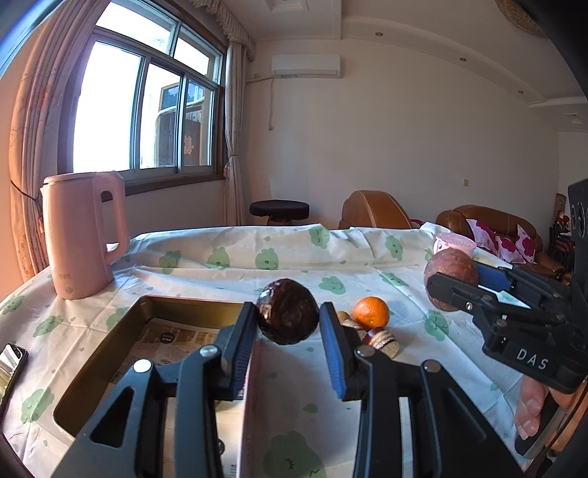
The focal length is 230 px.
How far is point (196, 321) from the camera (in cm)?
24.6
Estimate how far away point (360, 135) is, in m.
2.166
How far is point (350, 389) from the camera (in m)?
0.064
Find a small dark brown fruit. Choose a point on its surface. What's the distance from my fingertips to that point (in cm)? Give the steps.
Where the fingertips would meet: at (287, 310), depth ≈ 13.1 cm
Small dark brown fruit: at (289, 311), depth ≈ 11.2 cm
Forward = object depth - fingertip depth = 11.2 - 13.1 = -1.9 cm
Right of the fingertips ≈ 0.1 cm
Down from the fingertips ≈ -0.4 cm
Straight-line distance = √(forward² + right² + down²) = √((-1.9)² + 0.1² + (-0.4)²) = 1.9 cm
